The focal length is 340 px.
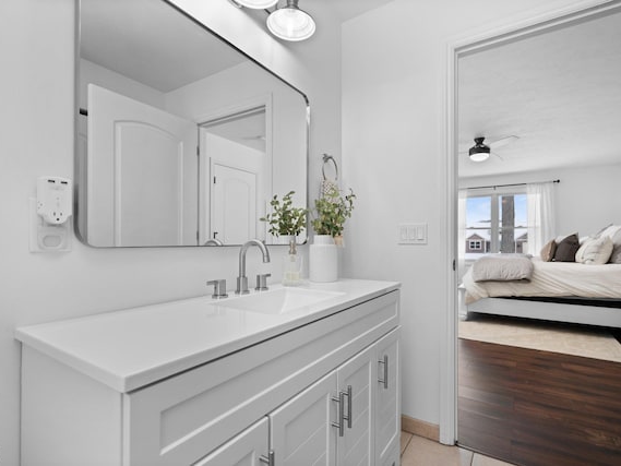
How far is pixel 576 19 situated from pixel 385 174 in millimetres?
1117

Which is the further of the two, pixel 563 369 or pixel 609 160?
pixel 609 160

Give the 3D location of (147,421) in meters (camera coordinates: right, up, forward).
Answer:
(-0.26, -0.31, 0.56)

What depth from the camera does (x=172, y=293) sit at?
1198mm

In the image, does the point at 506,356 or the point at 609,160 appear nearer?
the point at 506,356

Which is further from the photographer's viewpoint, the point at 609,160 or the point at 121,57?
the point at 609,160

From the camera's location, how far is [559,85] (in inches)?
116

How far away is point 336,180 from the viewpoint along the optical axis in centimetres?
213

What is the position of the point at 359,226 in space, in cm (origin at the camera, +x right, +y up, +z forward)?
(31, 4, 211)

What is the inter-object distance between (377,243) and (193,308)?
124cm

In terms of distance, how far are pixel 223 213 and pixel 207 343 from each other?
31.0 inches

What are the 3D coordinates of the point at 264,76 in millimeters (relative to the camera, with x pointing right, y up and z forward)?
(-213, 732, 1599)

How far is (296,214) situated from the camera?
167 centimetres

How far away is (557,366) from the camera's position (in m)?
2.77

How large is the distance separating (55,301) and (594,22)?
122 inches

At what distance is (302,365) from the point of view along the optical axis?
0.93m

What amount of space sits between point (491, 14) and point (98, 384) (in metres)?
2.15

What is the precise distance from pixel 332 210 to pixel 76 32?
1201 mm

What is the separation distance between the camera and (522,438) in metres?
1.77

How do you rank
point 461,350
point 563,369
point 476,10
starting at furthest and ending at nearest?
point 461,350 → point 563,369 → point 476,10

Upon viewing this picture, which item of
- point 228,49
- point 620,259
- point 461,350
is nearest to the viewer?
point 228,49

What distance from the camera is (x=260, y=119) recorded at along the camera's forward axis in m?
1.58

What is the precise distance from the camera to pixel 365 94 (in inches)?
82.2
